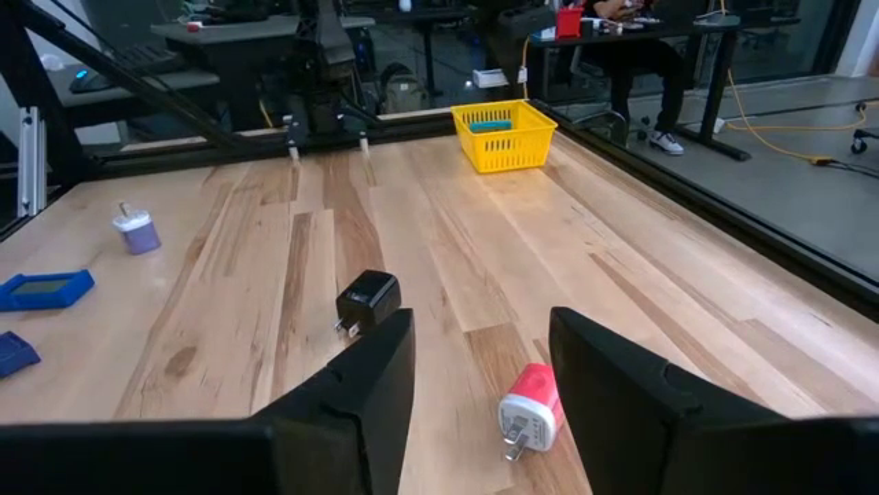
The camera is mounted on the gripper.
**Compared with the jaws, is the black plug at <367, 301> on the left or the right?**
Left

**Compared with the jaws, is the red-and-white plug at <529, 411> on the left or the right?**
Right

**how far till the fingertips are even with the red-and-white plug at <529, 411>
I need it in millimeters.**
~82 millimeters

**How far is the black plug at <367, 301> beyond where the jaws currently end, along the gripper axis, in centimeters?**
~18 centimeters

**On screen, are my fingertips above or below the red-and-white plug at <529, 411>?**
Above

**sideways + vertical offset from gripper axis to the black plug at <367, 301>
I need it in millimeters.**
Left 66 millimeters / down 87 millimeters

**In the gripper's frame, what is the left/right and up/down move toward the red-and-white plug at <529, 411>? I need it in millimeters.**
Right 31 millimeters / down 98 millimeters

